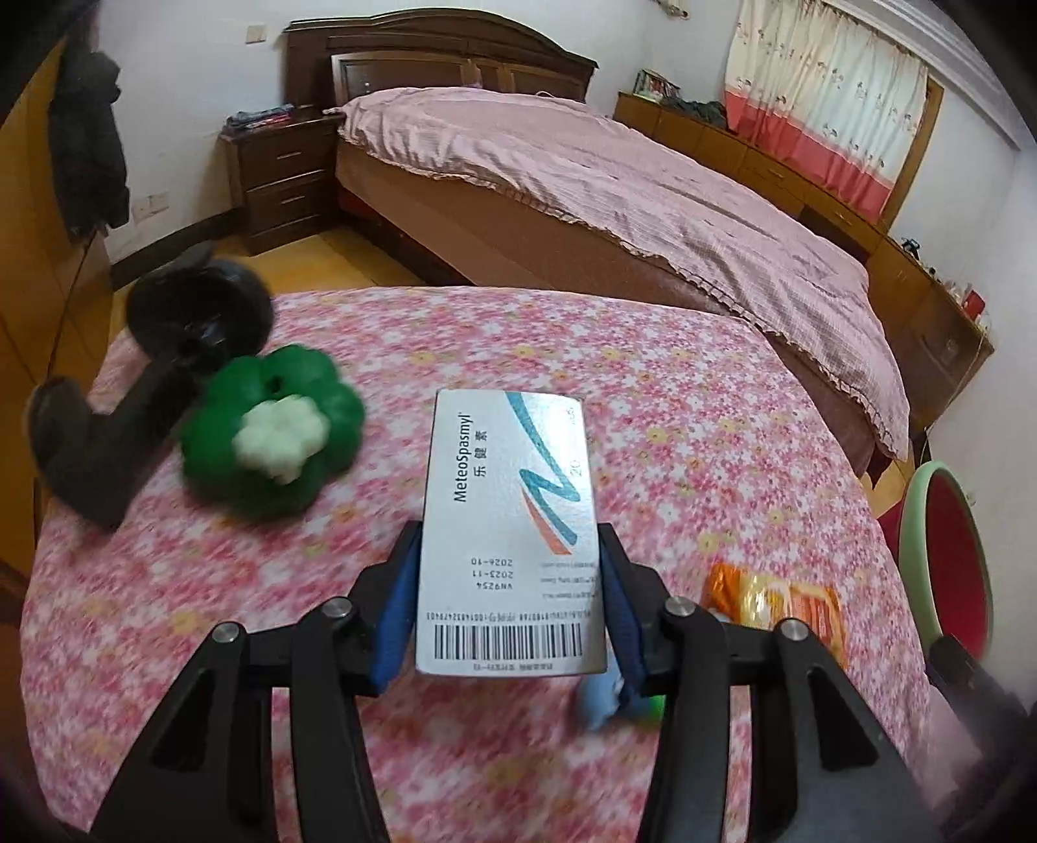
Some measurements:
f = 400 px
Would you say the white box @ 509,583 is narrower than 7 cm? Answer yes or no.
yes
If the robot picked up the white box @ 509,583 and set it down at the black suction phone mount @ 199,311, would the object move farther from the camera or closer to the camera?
farther
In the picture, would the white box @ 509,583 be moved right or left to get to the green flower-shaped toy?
left
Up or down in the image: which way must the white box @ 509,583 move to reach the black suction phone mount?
up
